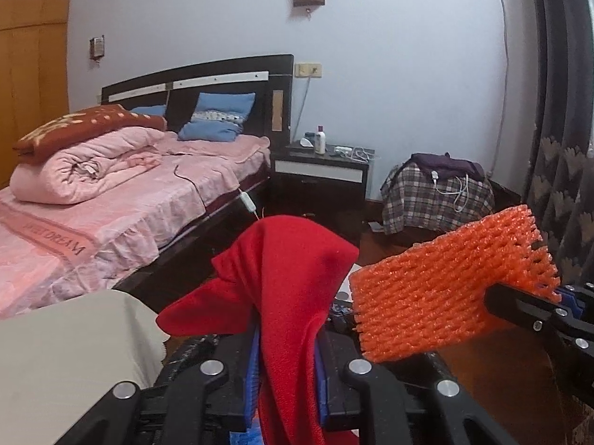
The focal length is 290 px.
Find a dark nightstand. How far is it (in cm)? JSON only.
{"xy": [319, 187], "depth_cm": 141.3}
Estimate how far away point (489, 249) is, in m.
0.13
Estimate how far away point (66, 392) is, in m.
0.24
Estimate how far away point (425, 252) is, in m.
0.16
